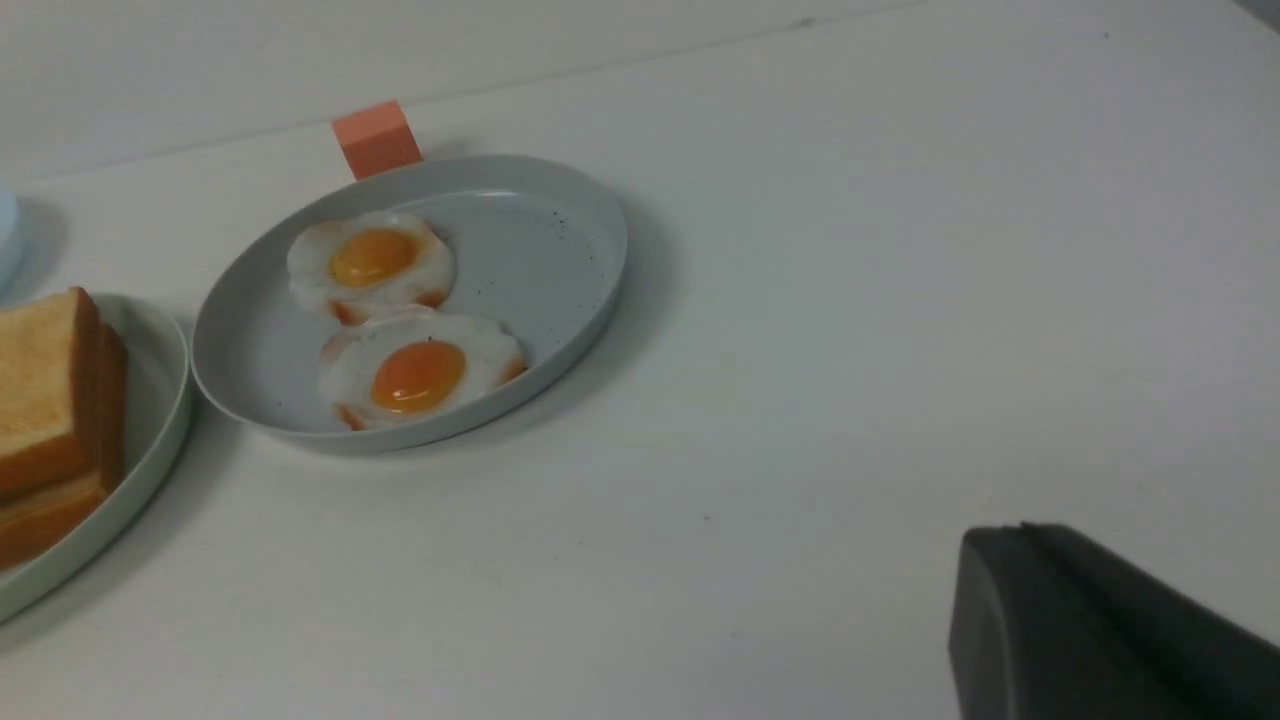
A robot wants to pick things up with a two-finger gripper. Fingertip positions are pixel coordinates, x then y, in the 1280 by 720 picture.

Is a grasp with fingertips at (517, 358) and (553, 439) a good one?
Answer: Yes

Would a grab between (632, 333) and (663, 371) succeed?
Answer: No

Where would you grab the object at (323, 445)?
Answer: [[483, 385], [519, 449]]

